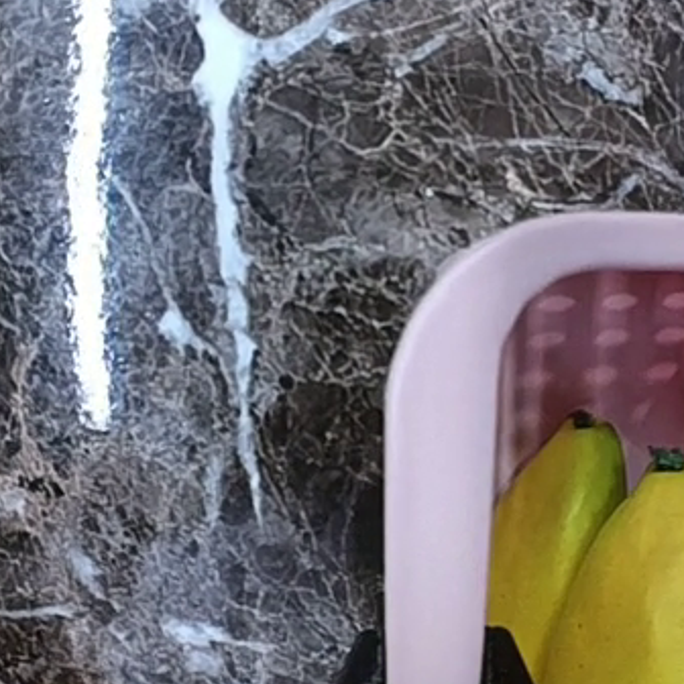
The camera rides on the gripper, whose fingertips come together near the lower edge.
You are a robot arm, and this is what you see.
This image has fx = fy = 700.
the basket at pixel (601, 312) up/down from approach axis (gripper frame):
24 mm up
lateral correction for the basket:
right
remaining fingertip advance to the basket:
66 mm
